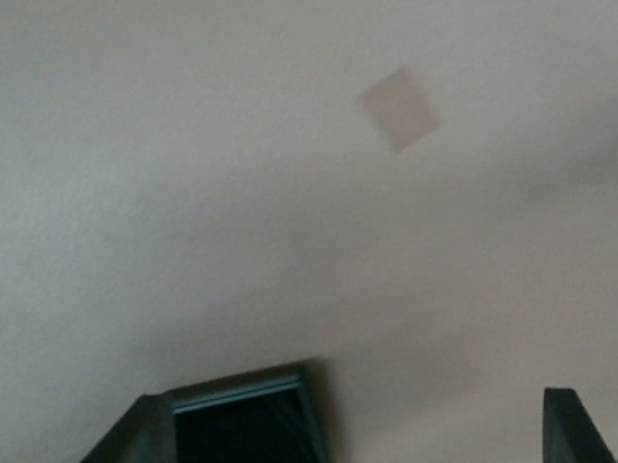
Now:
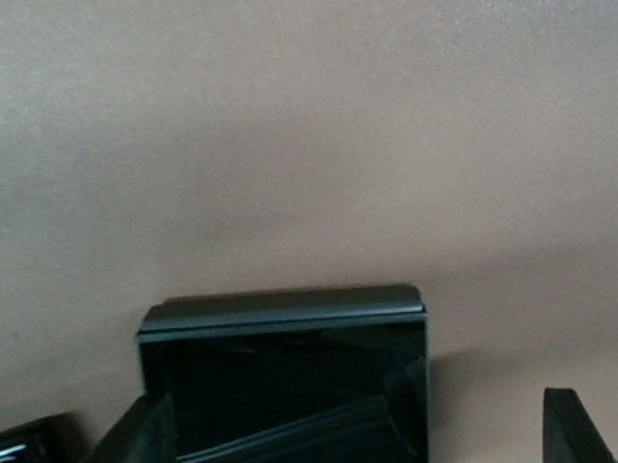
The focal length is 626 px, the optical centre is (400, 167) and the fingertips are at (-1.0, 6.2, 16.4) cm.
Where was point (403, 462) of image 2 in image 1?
out of view
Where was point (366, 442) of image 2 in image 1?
[285, 460]
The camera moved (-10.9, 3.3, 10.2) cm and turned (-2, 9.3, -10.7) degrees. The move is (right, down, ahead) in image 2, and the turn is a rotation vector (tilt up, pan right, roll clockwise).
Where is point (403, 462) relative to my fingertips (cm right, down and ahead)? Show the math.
Same point in image 1: out of view, so can't triangulate
Depth by eye ≈ 16.7 cm
Right of the camera = (x - centre x) · depth / focal length = (403 - 400) · 16.7 / 626 = 0.1 cm
Down from the camera = (y - centre y) · depth / focal length = (462 - 167) · 16.7 / 626 = 7.9 cm
Offset = (right, down, depth) - fingertips = (0.1, 7.9, 16.7) - (-1.0, 6.2, 16.4) = (1.1, 1.7, 0.3) cm
Would closing now pinch that exact spot? maybe
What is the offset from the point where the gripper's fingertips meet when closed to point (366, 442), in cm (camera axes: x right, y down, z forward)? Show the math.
Same point in image 1: (285, 460)
Lens distortion: small
With the camera's turn undone = (285, 460) rotated by (2, -9.3, 10.7) degrees = (125, 411)
Shift in x = 125 - 366 = -241 px
Pixels from centre = 125 - 400 = -275 px
Depth = (focal length · move right - pixels from centre · move ahead) / shift = (626 · (-10.9) - (-275) · 10.2) / (-241) = (-6823.4 - (-2805)) / (-241) = -4018.4 / (-241) = 16.7 cm
Right of the camera = (x - centre x) · depth / focal length = (366 - 400) · 16.7 / 626 = -0.9 cm
Down from the camera = (y - centre y) · depth / focal length = (442 - 167) · 16.7 / 626 = 7.3 cm
Offset = (right, down, depth) - fingertips = (-0.9, 7.3, 16.7) - (-1.0, 6.2, 16.4) = (0.1, 1.1, 0.3) cm
Would closing now pinch that exact spot? maybe
